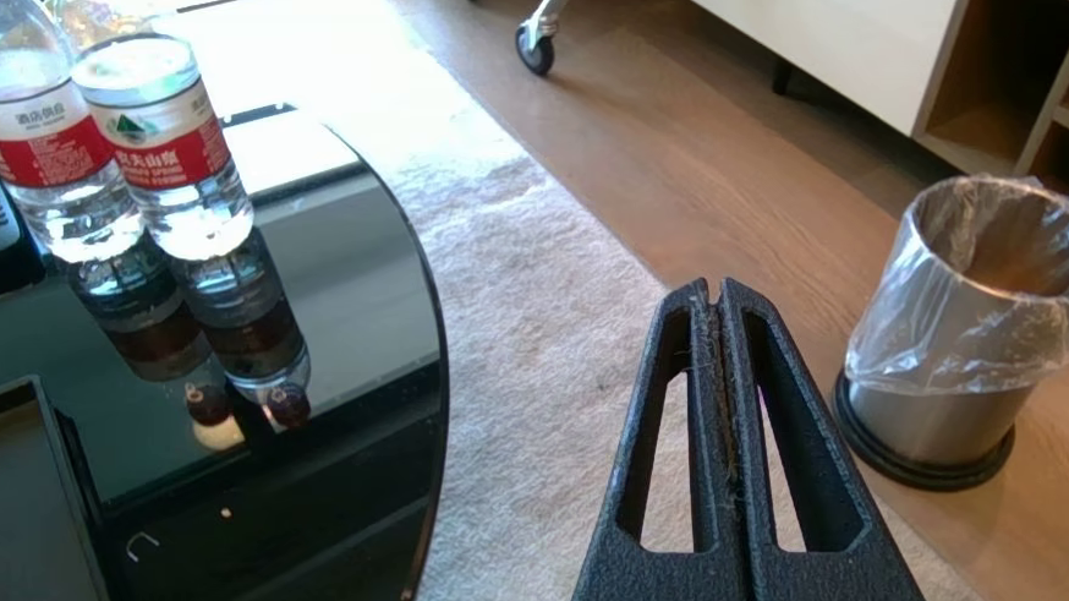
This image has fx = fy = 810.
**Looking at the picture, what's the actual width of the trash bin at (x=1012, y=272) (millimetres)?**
about 182 millimetres

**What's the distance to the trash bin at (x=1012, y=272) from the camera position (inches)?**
about 34.9 inches

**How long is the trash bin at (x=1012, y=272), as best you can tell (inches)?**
about 14.1 inches

